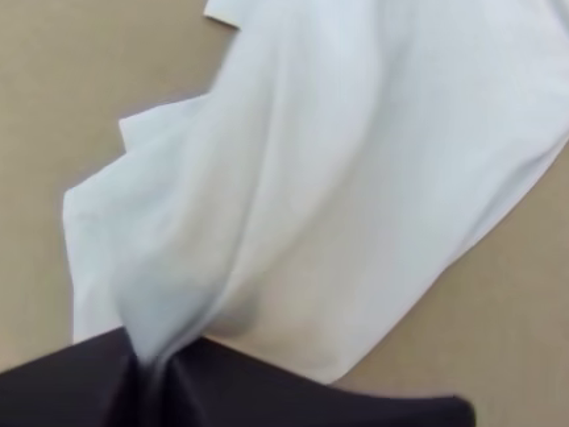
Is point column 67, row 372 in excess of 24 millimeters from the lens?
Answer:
Yep.
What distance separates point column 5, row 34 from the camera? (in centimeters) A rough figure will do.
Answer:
~29 centimeters.
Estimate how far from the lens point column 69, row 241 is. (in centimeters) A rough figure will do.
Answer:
~24 centimeters.
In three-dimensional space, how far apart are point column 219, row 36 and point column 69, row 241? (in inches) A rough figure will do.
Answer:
~7 inches.
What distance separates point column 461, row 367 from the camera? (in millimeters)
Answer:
~258 millimeters.
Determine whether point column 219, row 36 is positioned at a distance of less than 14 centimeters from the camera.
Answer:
Nope.
